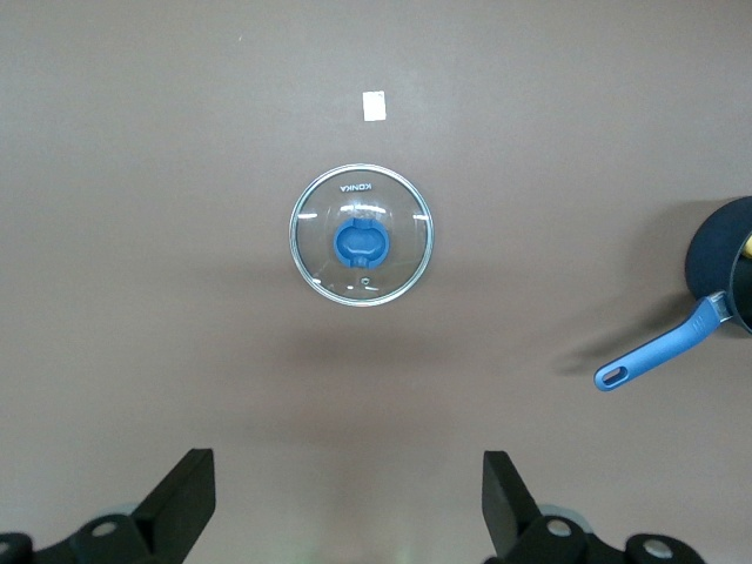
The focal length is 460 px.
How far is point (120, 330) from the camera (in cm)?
57.1
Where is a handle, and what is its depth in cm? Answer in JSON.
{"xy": [711, 311], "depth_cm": 49.7}
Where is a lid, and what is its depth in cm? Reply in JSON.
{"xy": [361, 223], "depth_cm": 49.6}
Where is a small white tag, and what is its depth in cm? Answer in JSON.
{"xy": [374, 102], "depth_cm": 51.2}
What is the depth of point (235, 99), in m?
0.508
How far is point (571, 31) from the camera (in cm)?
49.8
